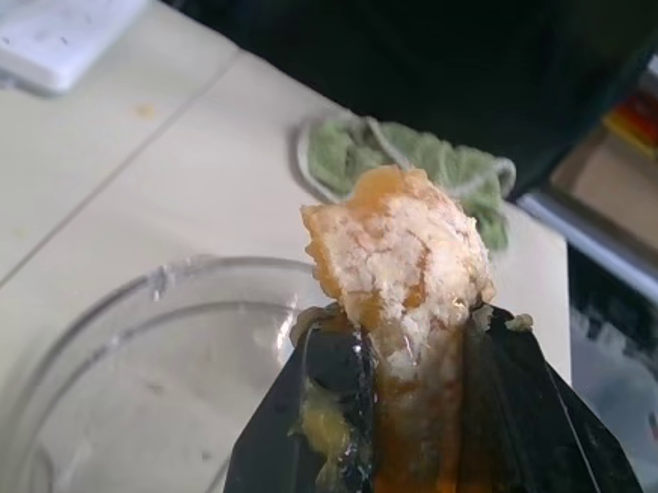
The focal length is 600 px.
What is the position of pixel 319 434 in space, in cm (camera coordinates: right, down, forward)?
(-0.1, 2.0, 6.4)

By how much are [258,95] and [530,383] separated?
0.518 meters

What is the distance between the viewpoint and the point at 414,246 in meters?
0.090

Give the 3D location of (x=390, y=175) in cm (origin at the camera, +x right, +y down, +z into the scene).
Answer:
(1.1, -1.3, 10.6)

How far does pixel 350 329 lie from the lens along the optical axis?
8.0 cm

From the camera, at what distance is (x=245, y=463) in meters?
0.062

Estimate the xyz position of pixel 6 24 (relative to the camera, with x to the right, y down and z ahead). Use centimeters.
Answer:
(-22.8, -15.8, 43.1)

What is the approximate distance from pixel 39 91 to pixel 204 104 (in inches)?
5.11

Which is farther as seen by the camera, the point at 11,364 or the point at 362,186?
the point at 11,364

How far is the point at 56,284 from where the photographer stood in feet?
1.116

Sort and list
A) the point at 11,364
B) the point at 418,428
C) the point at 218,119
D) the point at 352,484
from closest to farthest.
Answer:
the point at 352,484, the point at 418,428, the point at 11,364, the point at 218,119

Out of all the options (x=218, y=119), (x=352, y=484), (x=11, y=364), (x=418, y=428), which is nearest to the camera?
(x=352, y=484)

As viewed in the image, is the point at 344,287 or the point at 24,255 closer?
the point at 344,287

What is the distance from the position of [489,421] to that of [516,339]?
0.53 inches

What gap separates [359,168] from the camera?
52.1 centimetres

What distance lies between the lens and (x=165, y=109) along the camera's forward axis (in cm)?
48.5

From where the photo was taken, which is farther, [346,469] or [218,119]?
[218,119]

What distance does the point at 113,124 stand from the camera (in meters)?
0.447

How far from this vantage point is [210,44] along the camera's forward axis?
576mm

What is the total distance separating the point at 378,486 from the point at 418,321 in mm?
24

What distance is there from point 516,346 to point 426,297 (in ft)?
0.048

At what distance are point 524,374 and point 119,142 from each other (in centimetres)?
41.6

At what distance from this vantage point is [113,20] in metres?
0.498
